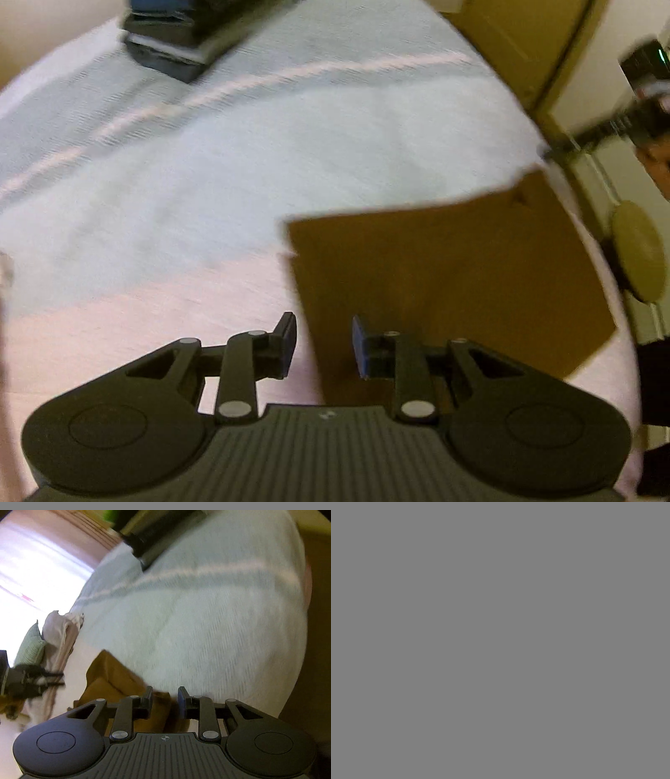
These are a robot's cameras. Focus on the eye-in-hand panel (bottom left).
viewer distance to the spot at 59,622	70.9 cm
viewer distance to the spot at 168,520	34.0 cm
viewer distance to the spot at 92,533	129.3 cm
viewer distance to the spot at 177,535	38.0 cm
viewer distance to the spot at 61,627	69.2 cm
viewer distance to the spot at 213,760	4.2 cm
